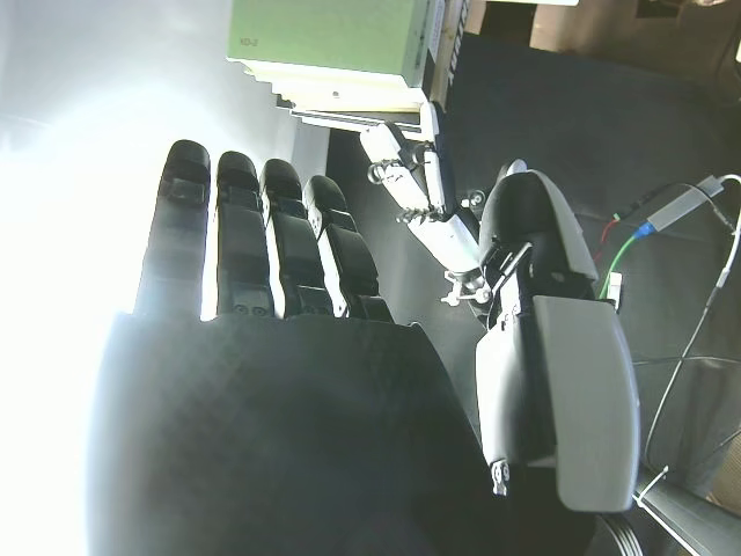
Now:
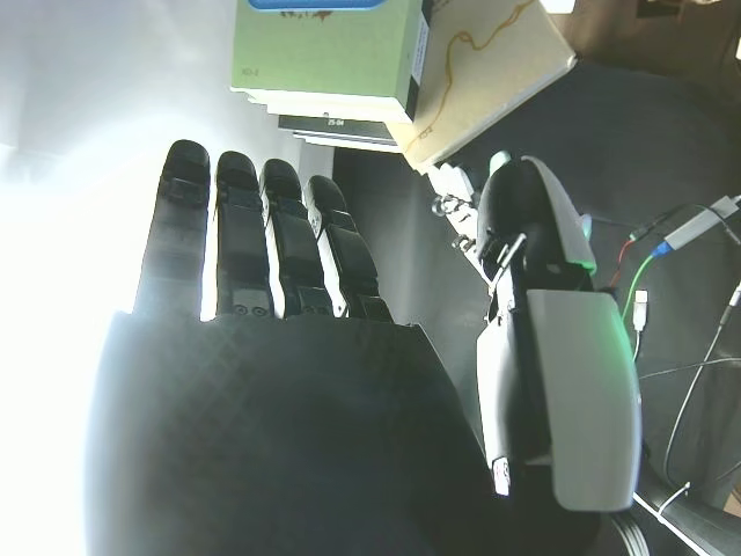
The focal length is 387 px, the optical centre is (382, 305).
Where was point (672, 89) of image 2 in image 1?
[669, 89]
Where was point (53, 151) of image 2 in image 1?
[38, 118]
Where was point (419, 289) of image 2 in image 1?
[412, 280]
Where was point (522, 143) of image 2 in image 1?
[520, 136]
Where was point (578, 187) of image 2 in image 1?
[573, 182]
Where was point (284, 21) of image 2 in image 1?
out of view
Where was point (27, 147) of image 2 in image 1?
[11, 113]
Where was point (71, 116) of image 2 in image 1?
[57, 82]
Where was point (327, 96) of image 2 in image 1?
[328, 72]
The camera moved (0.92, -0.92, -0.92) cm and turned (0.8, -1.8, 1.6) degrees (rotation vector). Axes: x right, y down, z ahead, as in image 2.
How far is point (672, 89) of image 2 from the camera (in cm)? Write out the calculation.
Same point in image 1: (669, 89)
Lens distortion: too large to triangulate
Estimated depth: about 79.8 cm
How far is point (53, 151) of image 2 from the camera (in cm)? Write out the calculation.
Same point in image 1: (38, 118)
Lens distortion: too large to triangulate
Estimated depth: about 37.6 cm
